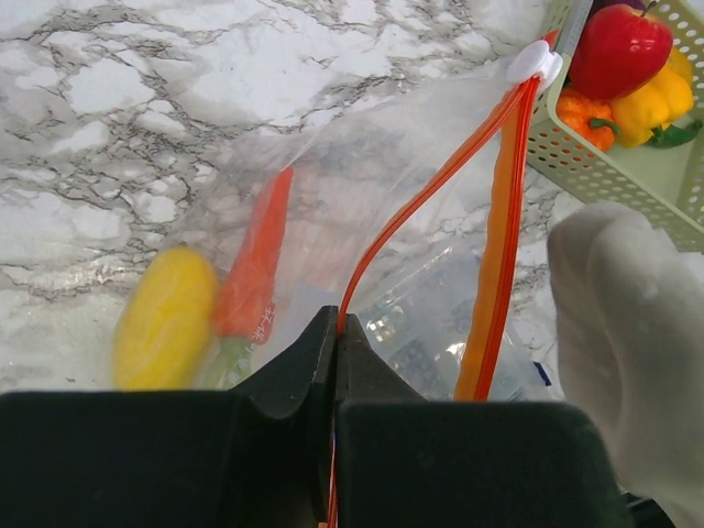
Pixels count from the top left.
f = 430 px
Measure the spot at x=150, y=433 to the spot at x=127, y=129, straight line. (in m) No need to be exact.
around 0.36 m
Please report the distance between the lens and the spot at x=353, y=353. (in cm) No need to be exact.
around 10 cm
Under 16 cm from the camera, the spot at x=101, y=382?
no
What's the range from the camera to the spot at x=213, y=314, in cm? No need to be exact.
around 31 cm
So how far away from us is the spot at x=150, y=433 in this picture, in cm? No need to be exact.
around 3 cm
